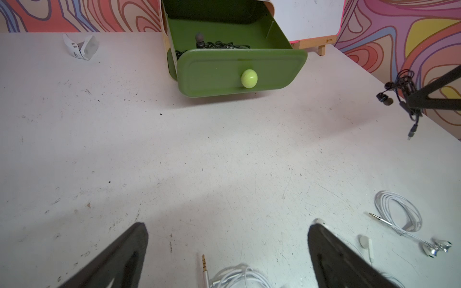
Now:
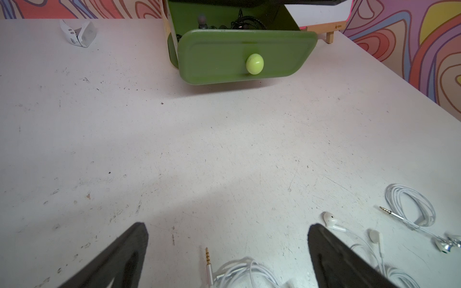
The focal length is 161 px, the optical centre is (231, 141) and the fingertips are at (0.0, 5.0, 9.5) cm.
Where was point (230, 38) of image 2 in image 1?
[226, 56]
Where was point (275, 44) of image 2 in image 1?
[268, 60]
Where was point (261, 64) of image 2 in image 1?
[255, 78]
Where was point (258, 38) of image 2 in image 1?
[252, 56]
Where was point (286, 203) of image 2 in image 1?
[280, 210]
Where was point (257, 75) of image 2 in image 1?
[251, 89]
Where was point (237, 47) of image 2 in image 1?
[232, 63]
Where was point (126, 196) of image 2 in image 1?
[126, 205]
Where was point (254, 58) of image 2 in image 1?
[249, 74]
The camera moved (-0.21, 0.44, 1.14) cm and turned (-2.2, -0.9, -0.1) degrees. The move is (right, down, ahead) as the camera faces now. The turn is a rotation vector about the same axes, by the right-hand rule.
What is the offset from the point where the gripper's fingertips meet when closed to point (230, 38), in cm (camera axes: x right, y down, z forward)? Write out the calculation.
In image 1: (226, 56)
Lens distortion: small
With the camera's turn undone = (226, 56) rotated by (2.2, 0.9, 0.1) degrees = (229, 48)
Shift in y = 48 − 38 = 10 px
Pixels from centre = 48 − 141 = -93 px
Depth = (focal length × move down − pixels from centre × move ahead) / shift = (161 × 0.44 − (-93) × 1.14) / 10 = (70.84 − (-106.02)) / 10 = 176.86 / 10 = 17.7 cm
Right of the camera ≈ -0.1 cm
Down from the camera ≈ -10.6 cm
Offset = (right, down, depth) − fingertips = (-0.1, -10.6, 17.7) − (0.0, 5.0, 9.5) = (-0.1, -15.6, 8.2) cm
Would the fingertips close on that exact spot? no
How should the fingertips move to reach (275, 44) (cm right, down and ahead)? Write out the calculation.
In image 1: (268, 60)
Lens distortion: small
With the camera's turn undone = (268, 60) rotated by (2.2, 0.9, 0.1) degrees = (272, 52)
Shift in y = 52 − 44 = 8 px, too small to triangulate
Depth ≈ 21.0 cm
Right of the camera ≈ 5.7 cm
Down from the camera ≈ -11.8 cm
Offset = (right, down, depth) − fingertips = (5.7, -11.8, 21.0) − (0.0, 5.0, 9.5) = (5.7, -16.8, 11.5) cm
Would the fingertips close on that exact spot? no
